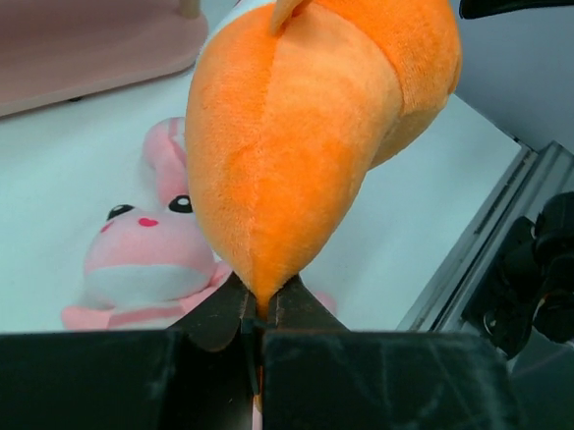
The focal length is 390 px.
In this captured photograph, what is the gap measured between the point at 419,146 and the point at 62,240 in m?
0.481

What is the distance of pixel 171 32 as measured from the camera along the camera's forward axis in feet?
1.715

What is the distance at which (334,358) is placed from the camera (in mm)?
32

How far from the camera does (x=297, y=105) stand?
4.18 inches

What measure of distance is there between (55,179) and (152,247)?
183mm

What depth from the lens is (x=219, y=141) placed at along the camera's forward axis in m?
0.108

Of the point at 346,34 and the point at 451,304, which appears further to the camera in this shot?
the point at 451,304

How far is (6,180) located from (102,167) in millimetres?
94

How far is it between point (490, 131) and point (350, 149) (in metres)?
0.624

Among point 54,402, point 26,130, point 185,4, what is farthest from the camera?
point 185,4

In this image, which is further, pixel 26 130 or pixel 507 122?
pixel 507 122

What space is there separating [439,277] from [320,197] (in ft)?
1.366

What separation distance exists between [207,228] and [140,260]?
0.730 feet

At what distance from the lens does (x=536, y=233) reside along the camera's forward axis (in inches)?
16.46

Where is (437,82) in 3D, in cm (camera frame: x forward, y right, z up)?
(13.6, 5.3, 4.7)

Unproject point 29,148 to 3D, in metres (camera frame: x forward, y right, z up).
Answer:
(0.420, -0.285, 0.073)

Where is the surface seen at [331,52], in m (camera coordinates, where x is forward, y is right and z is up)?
(0.114, 0.013, 0.048)

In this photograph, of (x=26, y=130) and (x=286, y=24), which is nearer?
(x=286, y=24)

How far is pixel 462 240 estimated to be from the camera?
0.508m

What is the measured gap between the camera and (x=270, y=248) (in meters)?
0.102

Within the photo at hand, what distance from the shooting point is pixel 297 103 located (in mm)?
106

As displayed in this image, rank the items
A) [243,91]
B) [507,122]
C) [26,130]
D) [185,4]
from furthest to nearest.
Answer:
[507,122] > [185,4] > [26,130] > [243,91]

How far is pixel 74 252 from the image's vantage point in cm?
37.9
